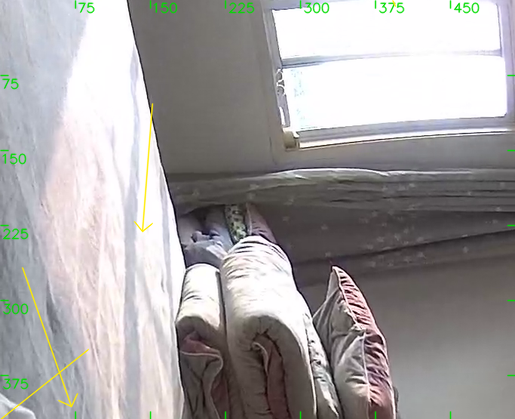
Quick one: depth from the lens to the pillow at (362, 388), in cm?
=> 120 cm
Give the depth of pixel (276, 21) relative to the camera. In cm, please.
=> 260 cm
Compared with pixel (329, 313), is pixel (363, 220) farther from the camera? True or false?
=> true
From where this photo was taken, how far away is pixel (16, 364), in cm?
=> 29 cm
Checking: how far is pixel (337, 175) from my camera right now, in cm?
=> 249 cm
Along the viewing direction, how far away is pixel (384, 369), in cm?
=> 136 cm
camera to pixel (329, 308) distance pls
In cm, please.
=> 162 cm
